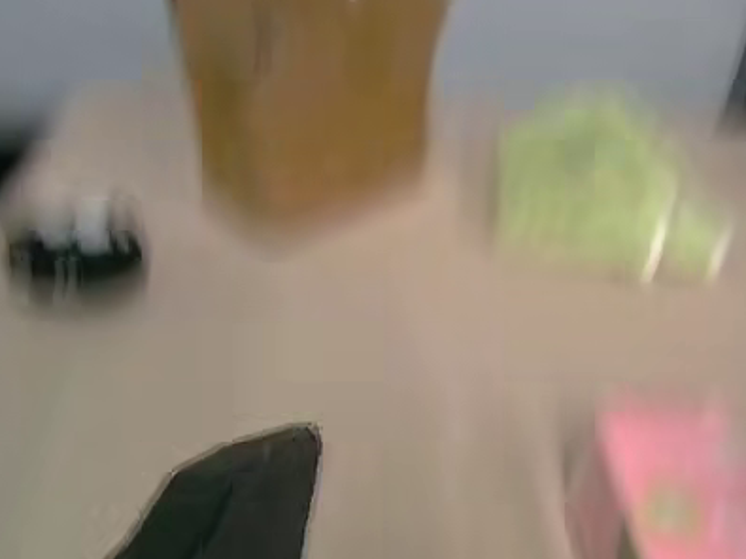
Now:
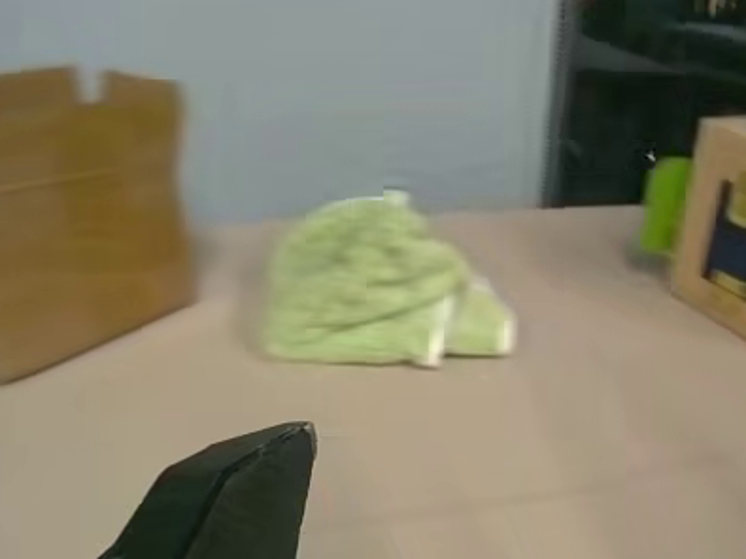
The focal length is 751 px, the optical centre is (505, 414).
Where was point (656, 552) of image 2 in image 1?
out of view
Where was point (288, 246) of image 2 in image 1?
[518, 145]
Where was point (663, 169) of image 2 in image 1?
out of view
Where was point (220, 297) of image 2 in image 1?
[440, 183]
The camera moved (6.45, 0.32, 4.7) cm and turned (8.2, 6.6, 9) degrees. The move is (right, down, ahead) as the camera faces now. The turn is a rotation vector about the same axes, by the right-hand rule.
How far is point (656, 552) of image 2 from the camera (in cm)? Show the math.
Same point in image 1: out of view, so can't triangulate
Estimated depth ≈ 31.5 cm
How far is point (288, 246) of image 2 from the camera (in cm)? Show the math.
Same point in image 1: (518, 145)
Lens distortion: small
With the camera's turn undone = (518, 145) rotated by (-8.2, -6.6, -9) degrees = (400, 267)
Parallax in x = 400 − 288 = 112 px
Pixels from centre = 400 − 505 = -105 px
Depth = (focal length × move right − pixels from centre × move ahead) ÷ parallax = (751 × 6.45 − (-105) × 4.7) ÷ 112 = (4843.95 − (-493.5)) ÷ 112 = 5337.45 ÷ 112 = 47.7 cm
